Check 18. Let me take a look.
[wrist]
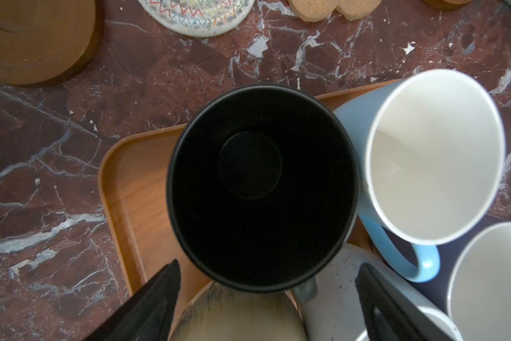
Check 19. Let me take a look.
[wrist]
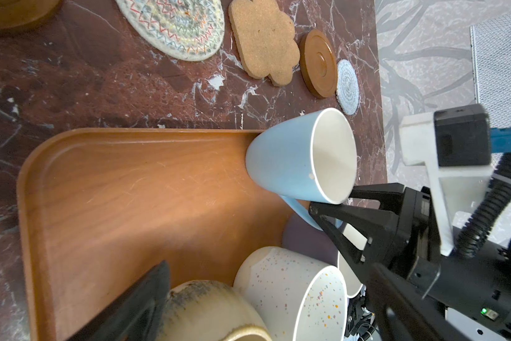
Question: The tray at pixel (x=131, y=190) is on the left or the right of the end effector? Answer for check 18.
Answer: left

